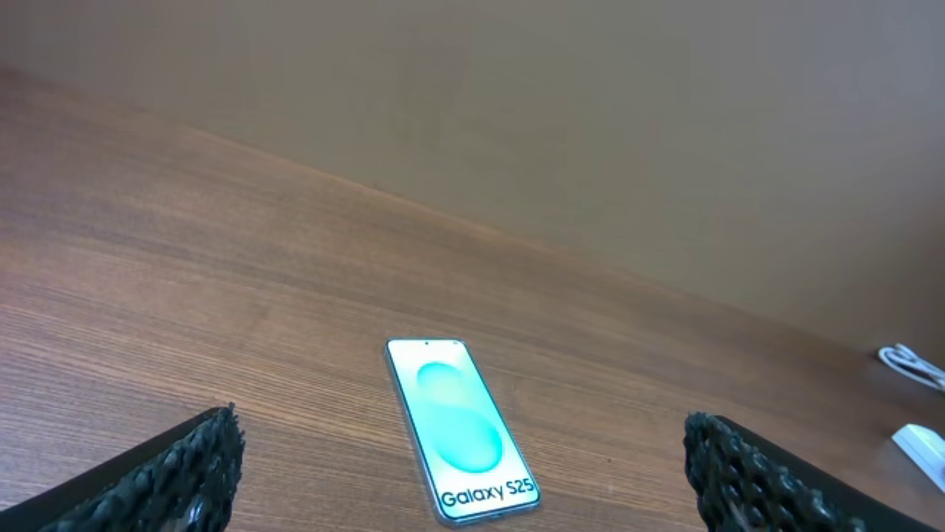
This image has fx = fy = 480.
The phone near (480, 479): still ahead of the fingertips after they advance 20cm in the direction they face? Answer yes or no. no
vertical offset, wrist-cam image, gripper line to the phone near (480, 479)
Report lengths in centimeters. down 17.2cm
